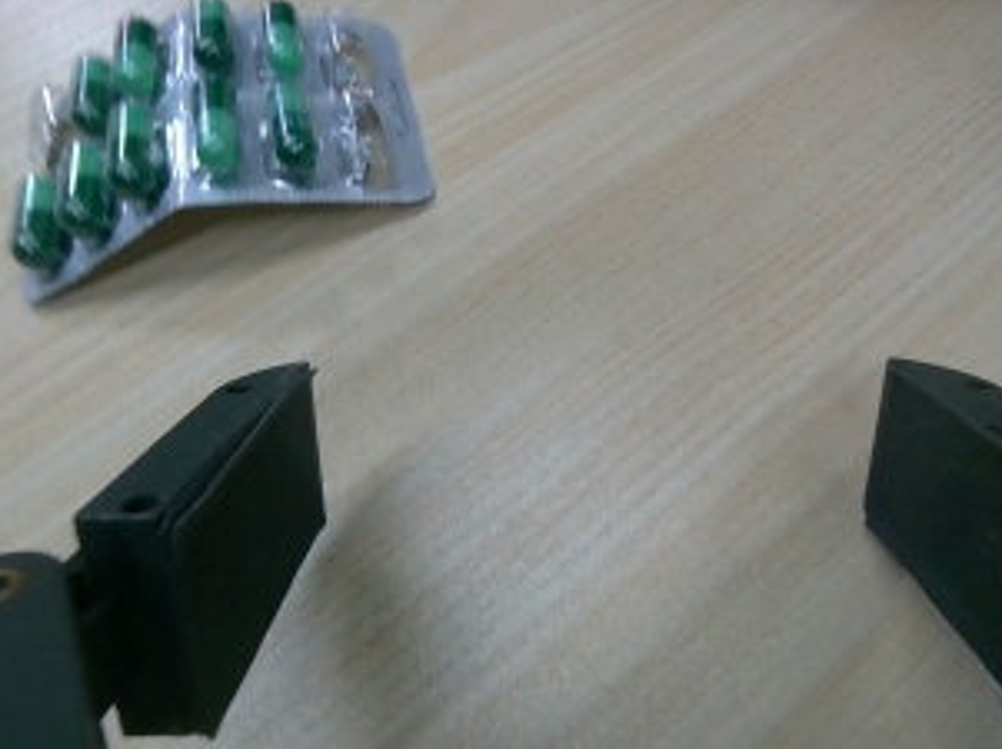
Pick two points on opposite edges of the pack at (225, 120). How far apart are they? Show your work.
Real span ≈ 8.5 cm
Opposite edges: (23, 175), (402, 73)
Span in pixels = √((402 − 23)² + (175 − 73)²) = 392 px
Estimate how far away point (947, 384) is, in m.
0.081
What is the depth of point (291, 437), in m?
0.084
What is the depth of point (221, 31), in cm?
14.2
